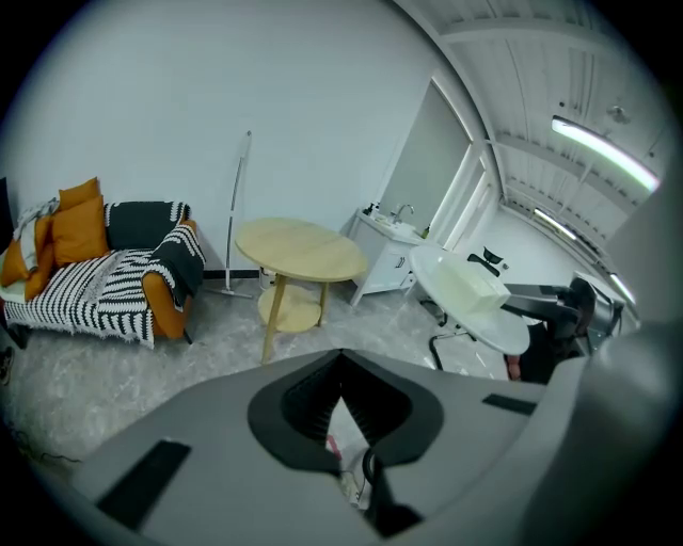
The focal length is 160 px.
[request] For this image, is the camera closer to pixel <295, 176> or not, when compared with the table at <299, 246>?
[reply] no
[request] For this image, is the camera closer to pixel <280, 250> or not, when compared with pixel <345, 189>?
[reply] yes
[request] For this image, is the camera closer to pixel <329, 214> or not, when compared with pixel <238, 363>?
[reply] no
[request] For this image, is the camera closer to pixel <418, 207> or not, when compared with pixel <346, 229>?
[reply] no
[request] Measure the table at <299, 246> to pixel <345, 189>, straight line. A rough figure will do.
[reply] approx. 36 inches
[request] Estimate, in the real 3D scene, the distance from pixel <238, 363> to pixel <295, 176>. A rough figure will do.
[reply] approx. 49 inches
